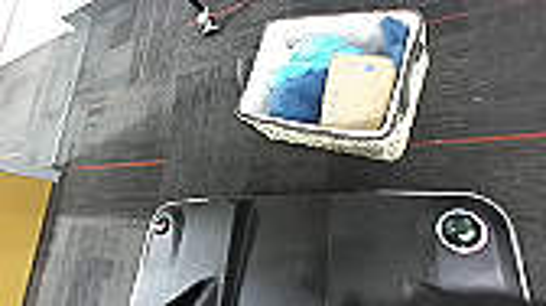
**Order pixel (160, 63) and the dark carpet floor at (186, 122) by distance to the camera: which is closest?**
Looking at pixel (160, 63) and the dark carpet floor at (186, 122), the camera sits closer to the dark carpet floor at (186, 122).

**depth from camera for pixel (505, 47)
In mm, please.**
Looking through the camera, pixel (505, 47) is about 630 mm away.

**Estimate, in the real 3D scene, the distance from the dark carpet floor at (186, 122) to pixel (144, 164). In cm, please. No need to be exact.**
Going straight from the dark carpet floor at (186, 122) to pixel (144, 164) covers 25 cm.

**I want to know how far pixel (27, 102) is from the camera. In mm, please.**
The camera sees pixel (27, 102) at a depth of 1860 mm.

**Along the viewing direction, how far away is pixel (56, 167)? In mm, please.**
Seen from the camera, pixel (56, 167) lies at a depth of 1452 mm.

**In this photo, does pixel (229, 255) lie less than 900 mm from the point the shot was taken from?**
yep

